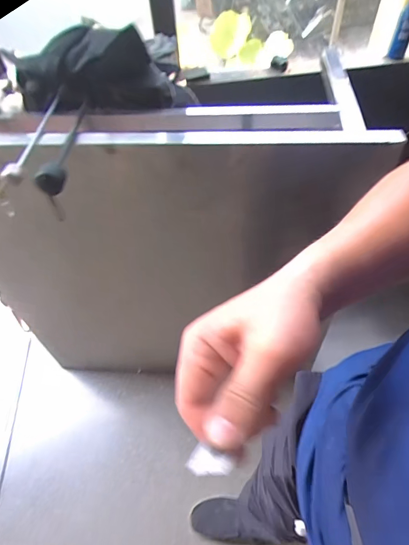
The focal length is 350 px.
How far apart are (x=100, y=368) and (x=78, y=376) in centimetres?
10.9

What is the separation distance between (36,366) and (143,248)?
3.254ft

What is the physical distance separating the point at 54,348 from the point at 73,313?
11.74 inches

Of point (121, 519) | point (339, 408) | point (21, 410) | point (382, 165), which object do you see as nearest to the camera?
point (339, 408)

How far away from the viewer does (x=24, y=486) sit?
119.7 centimetres

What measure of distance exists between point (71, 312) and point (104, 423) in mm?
500

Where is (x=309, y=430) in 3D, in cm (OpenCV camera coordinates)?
(13.5, 20.3, 44.5)

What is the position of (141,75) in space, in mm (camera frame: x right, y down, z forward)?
(-140, -438, 763)

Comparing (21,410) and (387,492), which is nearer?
(387,492)

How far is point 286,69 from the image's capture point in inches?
47.08

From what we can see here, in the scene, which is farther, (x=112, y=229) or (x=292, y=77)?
(x=292, y=77)

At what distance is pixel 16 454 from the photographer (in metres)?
1.284

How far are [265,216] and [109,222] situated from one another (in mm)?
348

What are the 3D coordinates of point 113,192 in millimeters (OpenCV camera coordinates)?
(-183, -163, 700)

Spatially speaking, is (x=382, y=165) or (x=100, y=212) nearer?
(x=382, y=165)

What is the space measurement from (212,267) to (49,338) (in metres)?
0.731

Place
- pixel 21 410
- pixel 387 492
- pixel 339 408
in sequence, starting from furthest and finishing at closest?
pixel 21 410
pixel 339 408
pixel 387 492

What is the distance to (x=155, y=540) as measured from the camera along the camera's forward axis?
1091 mm

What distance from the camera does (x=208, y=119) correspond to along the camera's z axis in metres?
0.766

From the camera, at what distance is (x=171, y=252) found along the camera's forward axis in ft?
2.706

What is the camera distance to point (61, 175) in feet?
1.778

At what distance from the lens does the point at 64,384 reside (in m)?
1.432

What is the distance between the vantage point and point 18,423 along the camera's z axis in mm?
1368
